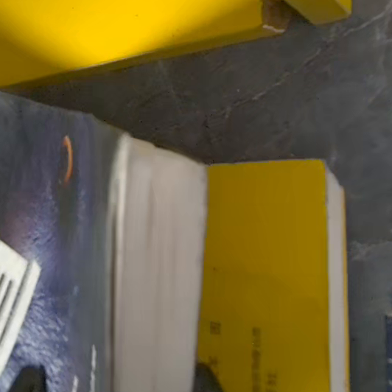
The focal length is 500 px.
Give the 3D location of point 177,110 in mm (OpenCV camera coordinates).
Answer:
(-8, -34, 201)

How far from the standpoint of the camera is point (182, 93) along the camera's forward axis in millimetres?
200

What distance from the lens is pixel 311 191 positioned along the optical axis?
0.458ft

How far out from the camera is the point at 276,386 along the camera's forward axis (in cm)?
14.4

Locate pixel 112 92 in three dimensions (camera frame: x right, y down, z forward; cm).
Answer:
(-3.8, -4.4, 21.8)

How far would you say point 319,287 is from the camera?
0.139 meters

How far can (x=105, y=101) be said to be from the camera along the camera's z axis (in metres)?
0.220

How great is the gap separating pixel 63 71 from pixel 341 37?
11.9 cm

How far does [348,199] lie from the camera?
0.560ft

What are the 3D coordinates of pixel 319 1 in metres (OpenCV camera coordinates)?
(0.036, -0.055, 0.151)

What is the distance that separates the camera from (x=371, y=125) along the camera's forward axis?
0.545 ft

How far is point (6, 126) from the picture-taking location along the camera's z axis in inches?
5.91

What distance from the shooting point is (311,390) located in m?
0.139
